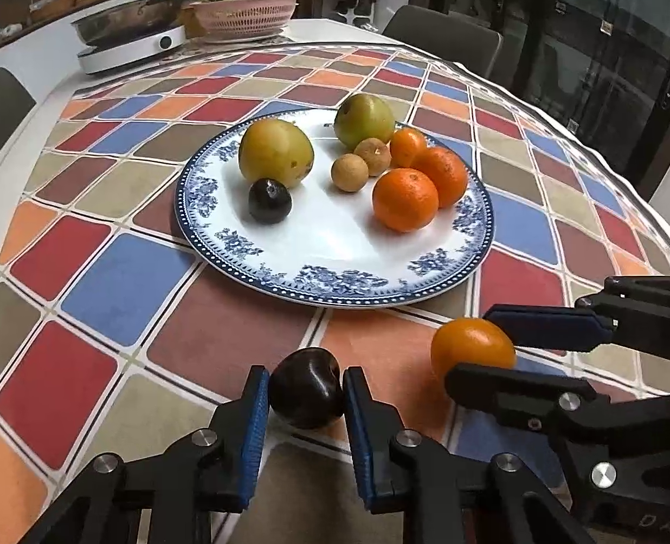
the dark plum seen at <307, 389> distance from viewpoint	10.5 centimetres
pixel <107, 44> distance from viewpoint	43.7 centimetres
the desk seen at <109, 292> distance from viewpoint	15.7 centimetres
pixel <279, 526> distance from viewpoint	9.8 centimetres
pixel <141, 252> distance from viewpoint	17.8 centimetres
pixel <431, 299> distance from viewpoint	17.5 centimetres
